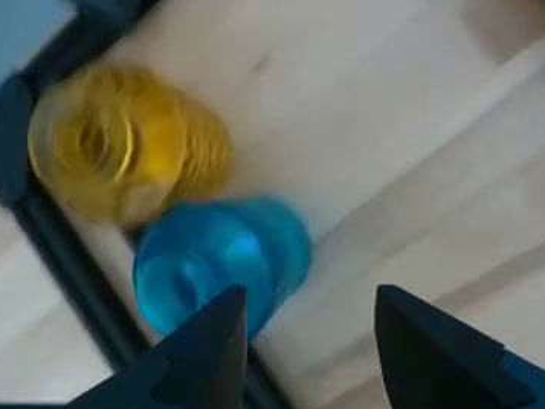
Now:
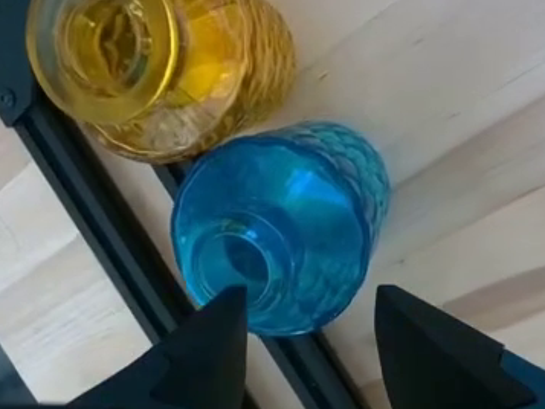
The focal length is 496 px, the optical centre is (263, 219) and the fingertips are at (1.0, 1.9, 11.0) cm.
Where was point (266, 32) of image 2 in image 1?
[201, 130]
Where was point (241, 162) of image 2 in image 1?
[185, 221]
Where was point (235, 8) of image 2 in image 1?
[174, 116]
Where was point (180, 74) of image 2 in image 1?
[136, 160]
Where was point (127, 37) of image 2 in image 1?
[98, 138]
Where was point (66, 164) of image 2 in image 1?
[52, 237]
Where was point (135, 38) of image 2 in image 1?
[103, 139]
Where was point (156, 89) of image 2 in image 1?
[118, 171]
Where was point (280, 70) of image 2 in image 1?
[216, 155]
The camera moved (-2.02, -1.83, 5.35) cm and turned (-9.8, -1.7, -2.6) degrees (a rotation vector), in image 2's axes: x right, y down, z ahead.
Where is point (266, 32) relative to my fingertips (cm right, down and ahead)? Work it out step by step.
Match in image 1: (201, 130)
Lens distortion: small
Corrected for the turn = (201, 130) rotated by (9.8, 1.7, 2.6) degrees = (220, 37)
Parallax in x = 220 - 266 = -46 px
Pixels from centre = 220 - 263 = -43 px
Depth = (focal length · move right - pixels from centre · move ahead) / parallax = (496 · (-2.02) - (-43) · 5.35) / (-46) = (-1001.92 - (-230.05)) / (-46) = -771.87 / (-46) = 16.8 cm
Right of the camera = (x - centre x) · depth / focal length = (266 - 263) · 16.8 / 496 = 0.1 cm
Down from the camera = (y - centre y) · depth / focal length = (32 - 219) · 16.8 / 496 = -6.3 cm
From the fingertips = (right, down, depth) - fingertips = (0.1, -6.3, 16.8) - (1.0, 1.9, 11.0) = (-0.9, -8.2, 5.8) cm
Is that point where the fingertips would close? no
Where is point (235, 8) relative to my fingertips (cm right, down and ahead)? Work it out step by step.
Match in image 1: (174, 116)
Lens distortion: small
Corrected for the turn = (174, 116) rotated by (9.8, 1.7, 2.6) degrees = (192, 20)
Parallax in x = 192 - 235 = -43 px
Pixels from centre = 192 - 263 = -71 px
Depth = (focal length · move right - pixels from centre · move ahead) / parallax = (496 · (-2.02) - (-71) · 5.35) / (-43) = (-1001.92 - (-379.85)) / (-43) = -622.07 / (-43) = 14.5 cm
Right of the camera = (x - centre x) · depth / focal length = (235 - 263) · 14.5 / 496 = -0.8 cm
Down from the camera = (y - centre y) · depth / focal length = (8 - 219) · 14.5 / 496 = -6.2 cm
From the fingertips = (right, down, depth) - fingertips = (-0.8, -6.2, 14.5) - (1.0, 1.9, 11.0) = (-1.8, -8.1, 3.5) cm
Is that point where the fingertips would close? no
